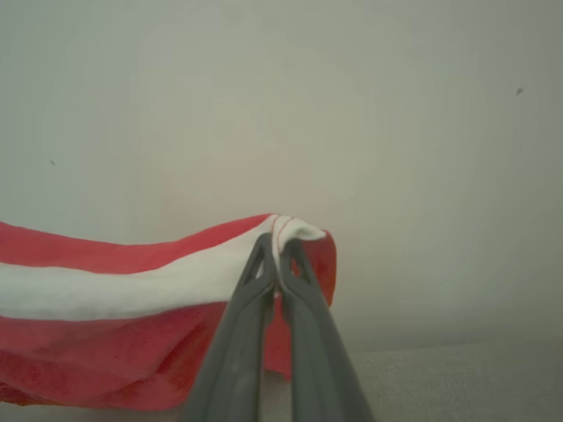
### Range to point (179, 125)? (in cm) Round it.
38 centimeters

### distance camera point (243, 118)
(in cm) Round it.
36 centimeters

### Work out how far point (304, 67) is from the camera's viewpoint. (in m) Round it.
0.33 meters

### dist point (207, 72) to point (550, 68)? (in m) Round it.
0.36 meters

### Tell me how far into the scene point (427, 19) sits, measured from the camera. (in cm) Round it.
28 centimeters

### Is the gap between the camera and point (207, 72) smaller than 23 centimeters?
nope

